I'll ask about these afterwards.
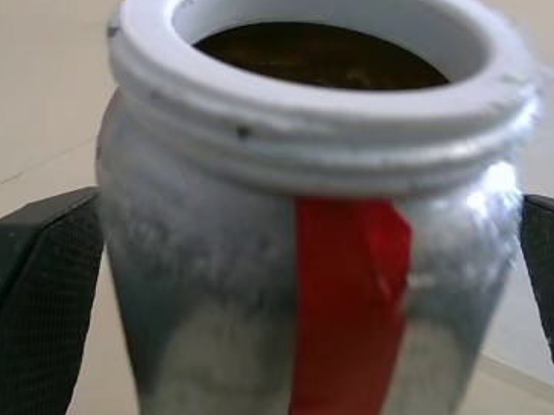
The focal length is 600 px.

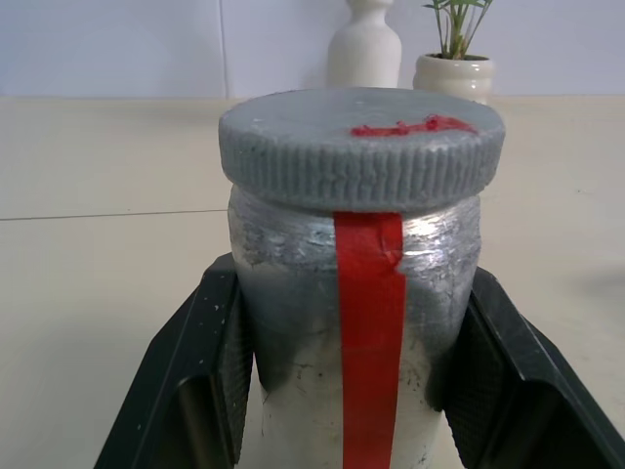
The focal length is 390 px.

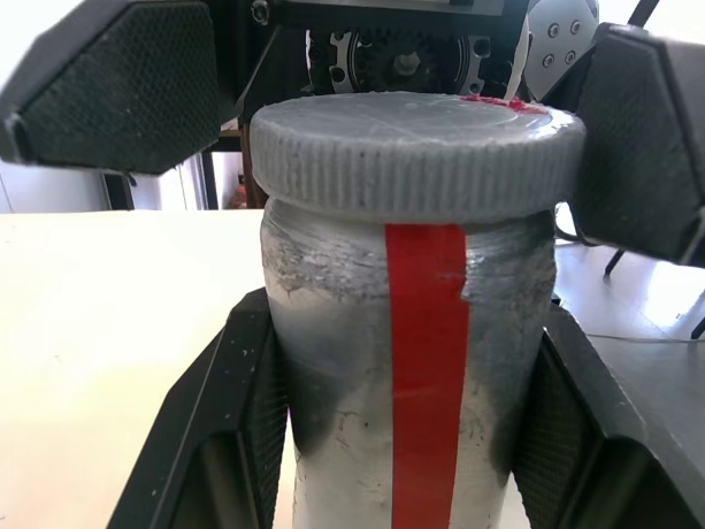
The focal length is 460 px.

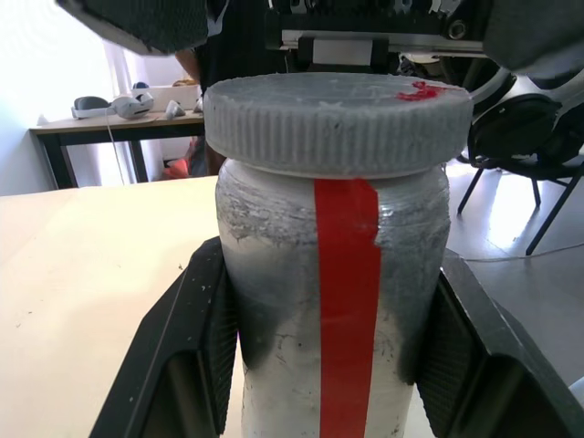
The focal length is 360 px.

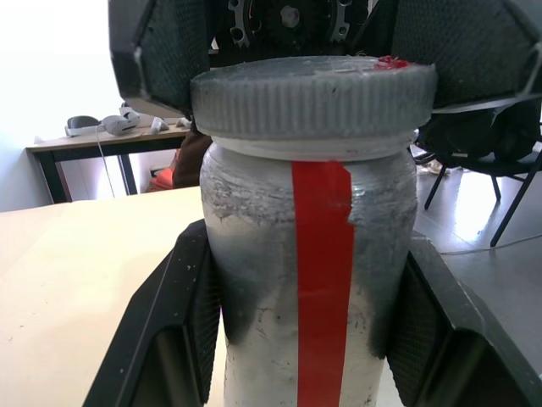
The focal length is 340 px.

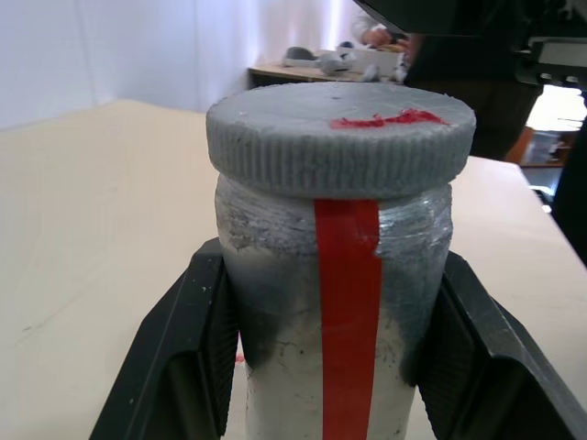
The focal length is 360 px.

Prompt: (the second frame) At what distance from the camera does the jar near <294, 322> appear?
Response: About 2.5 in.

